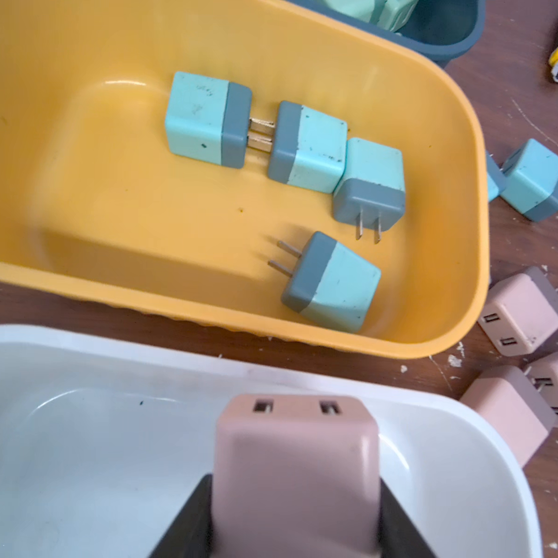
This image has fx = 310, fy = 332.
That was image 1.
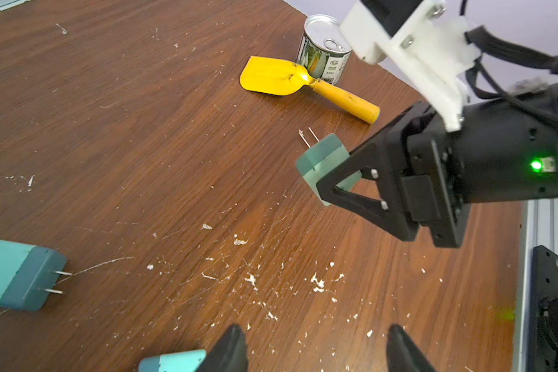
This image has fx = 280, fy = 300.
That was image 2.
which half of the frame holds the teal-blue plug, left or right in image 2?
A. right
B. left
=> B
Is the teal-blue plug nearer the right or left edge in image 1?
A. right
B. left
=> A
